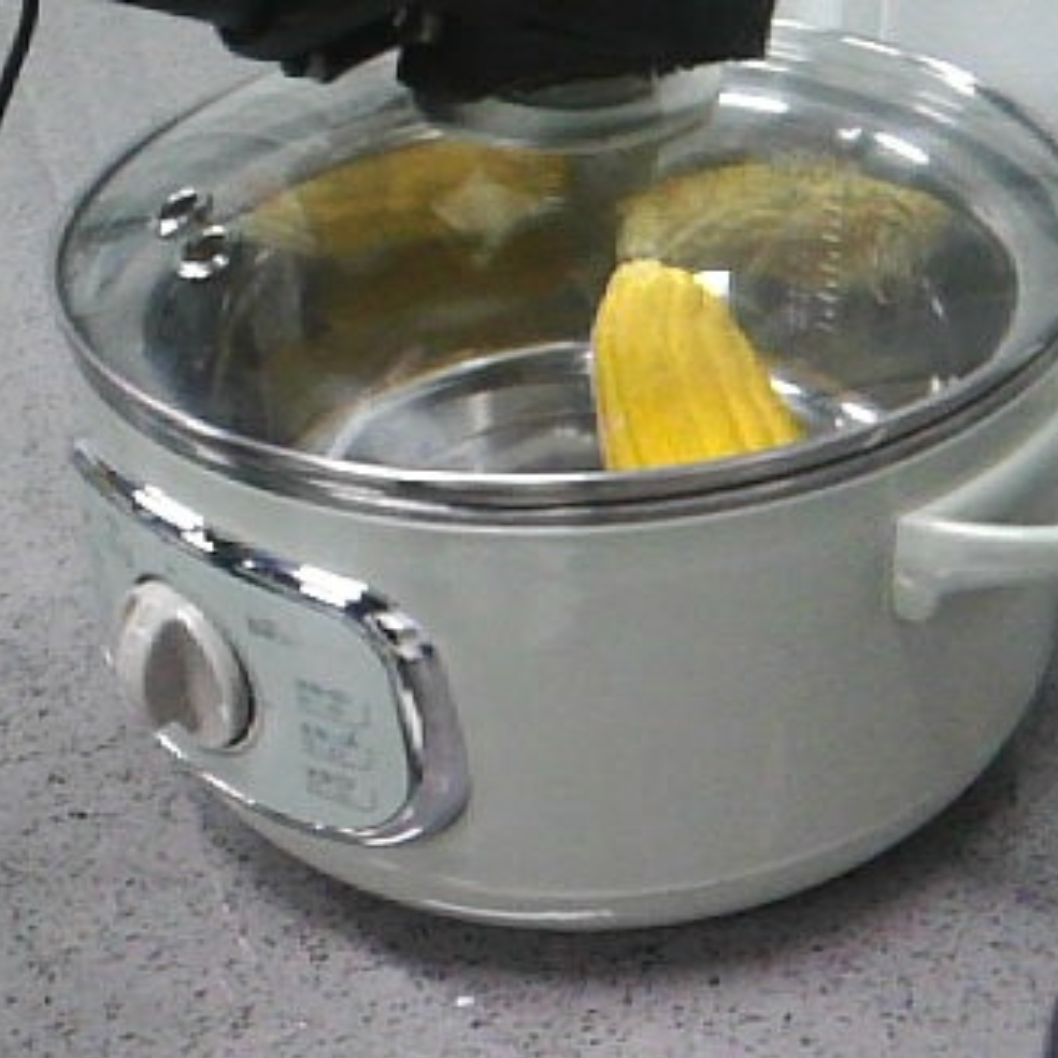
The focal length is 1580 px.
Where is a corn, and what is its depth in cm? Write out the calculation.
Position in the image: (678, 379)
Opposite edges: (594, 370), (754, 349)
Span in pixels = √((754 − 594)² + (370 − 349)²) = 161 px
Physical span ≈ 4.2 cm
Distance = focal length × physical span ÷ span in pixels = 1580 × 4.2 ÷ 161 = 41.2 cm
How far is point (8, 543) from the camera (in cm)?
52.6
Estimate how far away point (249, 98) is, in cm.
43.5
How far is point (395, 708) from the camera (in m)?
0.31
